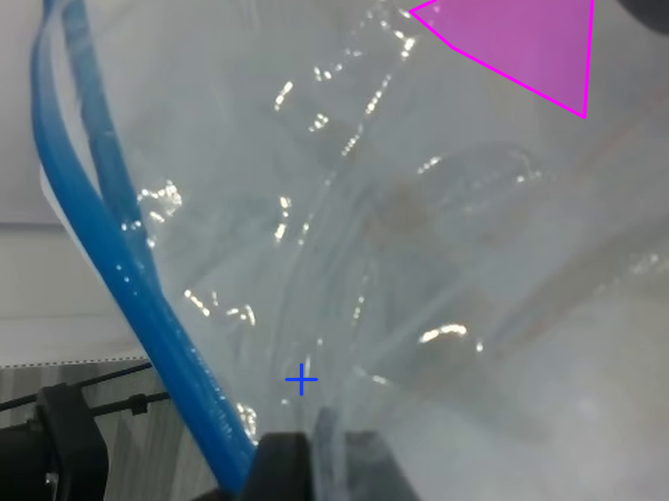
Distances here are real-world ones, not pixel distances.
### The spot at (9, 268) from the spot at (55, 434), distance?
roughly 887 millimetres

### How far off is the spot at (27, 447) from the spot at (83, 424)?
roughly 40 millimetres

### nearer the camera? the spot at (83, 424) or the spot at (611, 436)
the spot at (611, 436)

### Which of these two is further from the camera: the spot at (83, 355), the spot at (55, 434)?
the spot at (83, 355)

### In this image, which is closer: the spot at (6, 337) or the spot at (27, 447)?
the spot at (27, 447)

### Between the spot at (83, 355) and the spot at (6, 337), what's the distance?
roughly 141 millimetres

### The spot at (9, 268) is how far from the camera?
roughly 1391 millimetres

